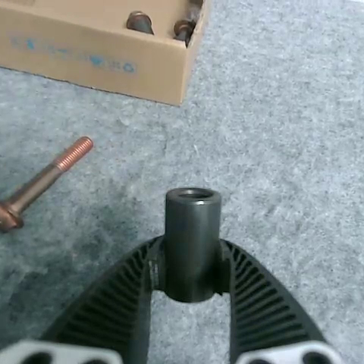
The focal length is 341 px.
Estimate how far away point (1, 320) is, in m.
0.158
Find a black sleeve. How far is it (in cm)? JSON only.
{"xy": [193, 227], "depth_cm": 11.0}
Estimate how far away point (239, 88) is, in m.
0.274
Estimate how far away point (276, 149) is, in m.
0.242
